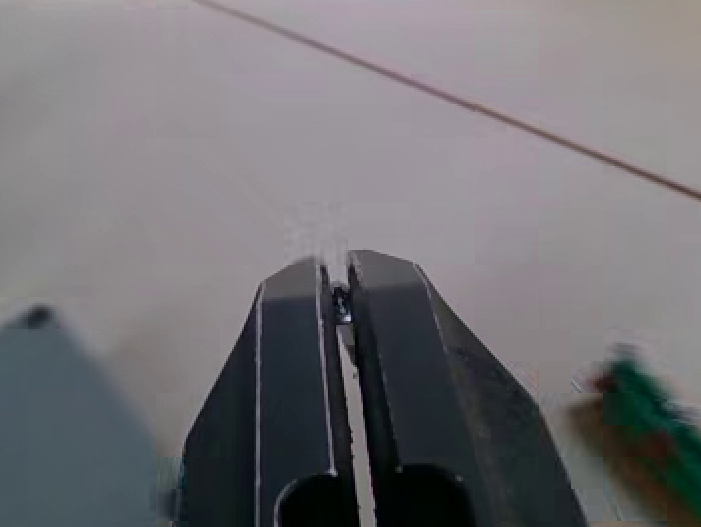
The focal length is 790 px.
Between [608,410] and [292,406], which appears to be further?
[608,410]

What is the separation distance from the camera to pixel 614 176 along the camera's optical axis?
28.7 cm

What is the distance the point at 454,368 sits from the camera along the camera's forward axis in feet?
0.241

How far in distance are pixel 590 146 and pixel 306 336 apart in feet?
0.807

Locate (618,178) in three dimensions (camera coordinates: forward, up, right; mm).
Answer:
(286, 30, 95)

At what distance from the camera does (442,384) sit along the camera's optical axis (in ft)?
0.235

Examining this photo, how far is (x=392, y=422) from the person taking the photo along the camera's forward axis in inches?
2.69

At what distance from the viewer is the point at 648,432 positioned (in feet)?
0.648

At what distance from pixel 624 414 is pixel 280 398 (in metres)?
0.153

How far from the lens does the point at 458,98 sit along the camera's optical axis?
0.325m

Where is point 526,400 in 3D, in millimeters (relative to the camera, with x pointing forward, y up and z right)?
(74, -12, 16)

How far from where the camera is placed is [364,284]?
0.282ft

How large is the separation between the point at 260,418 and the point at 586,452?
15.4 cm

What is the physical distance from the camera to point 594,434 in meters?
0.208

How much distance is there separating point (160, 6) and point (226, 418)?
0.364 metres
